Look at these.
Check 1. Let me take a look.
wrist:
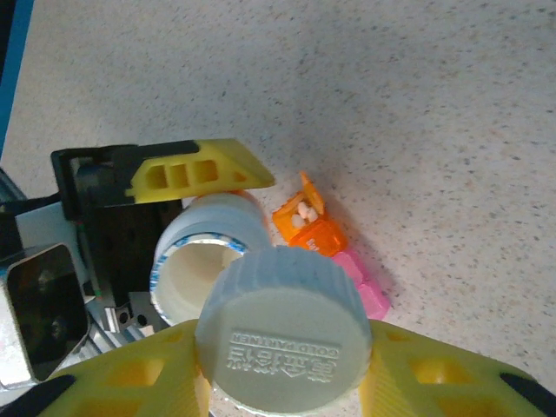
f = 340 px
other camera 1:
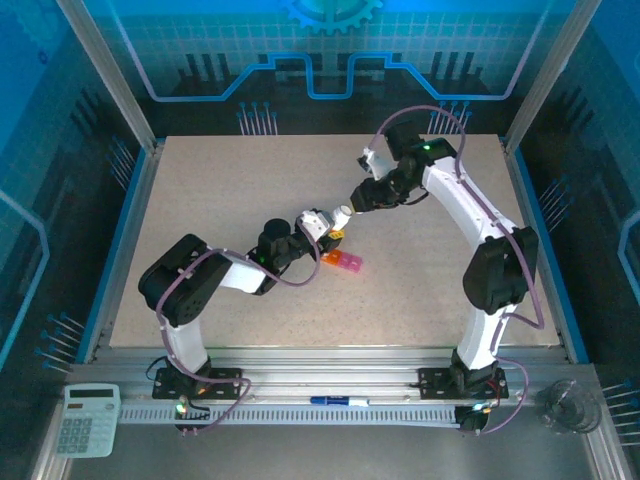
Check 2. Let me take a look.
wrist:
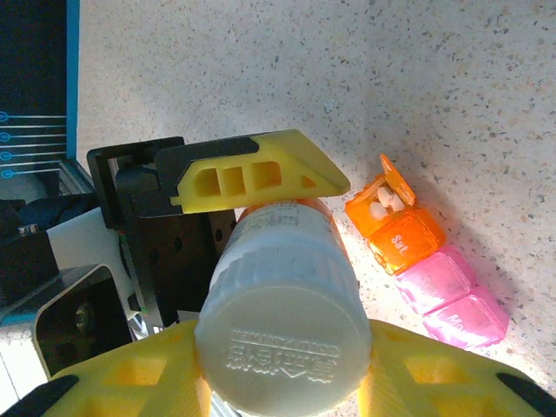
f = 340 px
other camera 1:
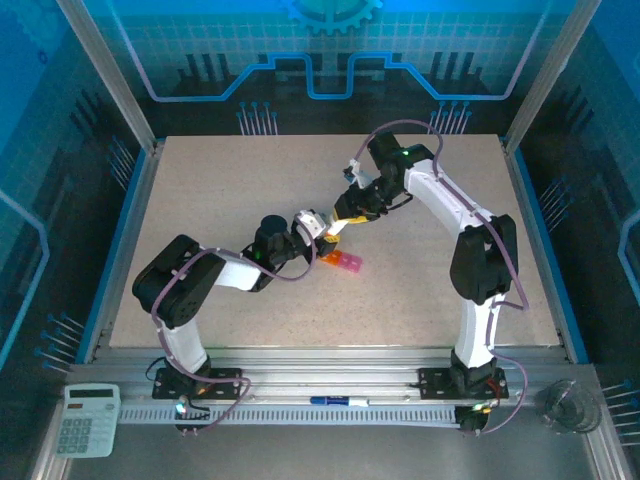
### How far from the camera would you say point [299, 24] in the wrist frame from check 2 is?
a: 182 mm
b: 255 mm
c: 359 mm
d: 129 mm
b

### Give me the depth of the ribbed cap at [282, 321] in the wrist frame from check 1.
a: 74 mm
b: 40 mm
a

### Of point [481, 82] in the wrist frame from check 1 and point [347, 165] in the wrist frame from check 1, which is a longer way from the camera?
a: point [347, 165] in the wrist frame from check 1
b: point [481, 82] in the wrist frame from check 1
a

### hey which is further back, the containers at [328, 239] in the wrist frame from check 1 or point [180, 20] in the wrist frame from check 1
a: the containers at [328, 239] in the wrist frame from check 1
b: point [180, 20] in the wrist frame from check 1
b

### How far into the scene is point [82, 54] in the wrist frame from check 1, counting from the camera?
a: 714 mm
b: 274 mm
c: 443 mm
c

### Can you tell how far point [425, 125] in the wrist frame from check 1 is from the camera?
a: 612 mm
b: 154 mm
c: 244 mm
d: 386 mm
c

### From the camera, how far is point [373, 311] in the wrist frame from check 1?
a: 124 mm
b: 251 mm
b

